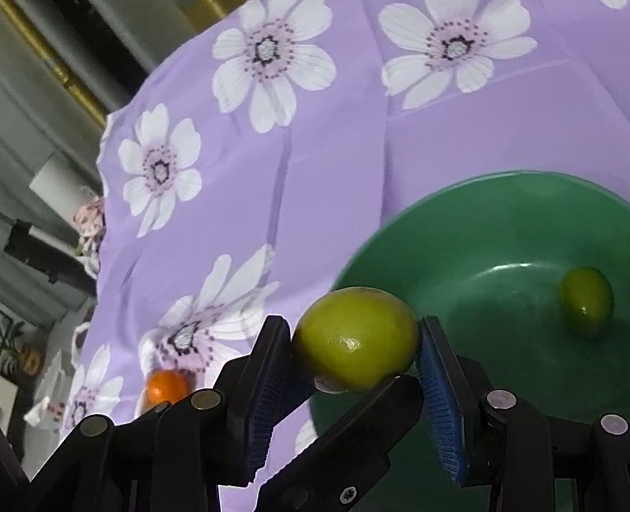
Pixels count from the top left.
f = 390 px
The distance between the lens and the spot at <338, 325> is 0.106 m.
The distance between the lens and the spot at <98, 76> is 0.992 m.
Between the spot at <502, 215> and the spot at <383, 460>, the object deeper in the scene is the spot at <502, 215>.
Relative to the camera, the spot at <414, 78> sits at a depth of 0.494 m.
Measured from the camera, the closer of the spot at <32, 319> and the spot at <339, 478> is the spot at <339, 478>.
